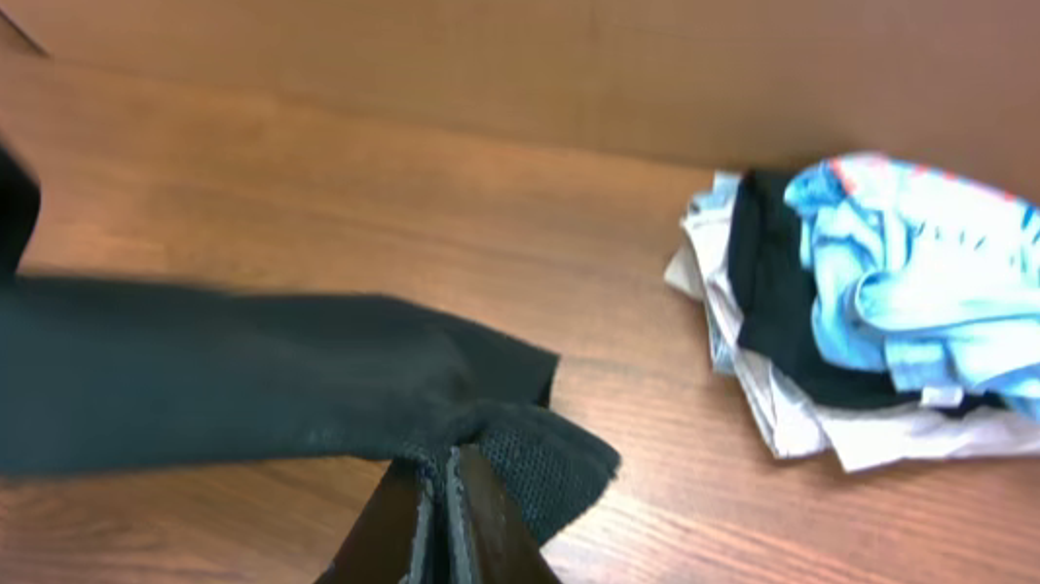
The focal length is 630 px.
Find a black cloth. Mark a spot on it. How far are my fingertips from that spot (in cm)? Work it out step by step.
Where the fingertips would meet: pixel (437, 478), depth ≈ 9.5 cm
Black cloth: pixel (776, 287), depth ≈ 50.5 cm
Forward = object depth − fingertip depth = 50.5 − 9.5 = 41.0 cm
Right of the fingertips ≈ 27.1 cm
Down from the fingertips ≈ -0.2 cm
Total distance = √(forward² + right² + down²) = √(41.0² + 27.1² + (-0.2)²) = 49.1 cm
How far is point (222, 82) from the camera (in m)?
0.87
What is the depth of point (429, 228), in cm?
72.0
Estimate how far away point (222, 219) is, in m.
0.77
